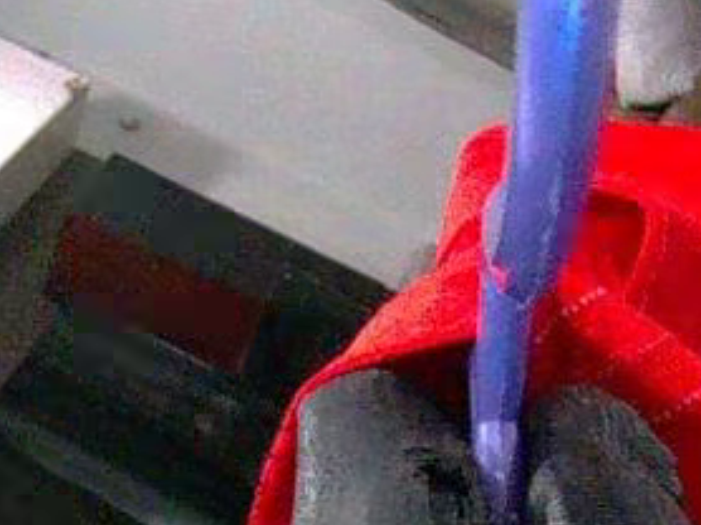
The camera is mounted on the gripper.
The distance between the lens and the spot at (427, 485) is 7cm.
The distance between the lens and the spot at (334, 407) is 8cm.
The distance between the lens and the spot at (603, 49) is 6cm.
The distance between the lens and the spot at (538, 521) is 7cm.
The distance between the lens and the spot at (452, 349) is 9cm.
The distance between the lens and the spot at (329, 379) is 9cm.
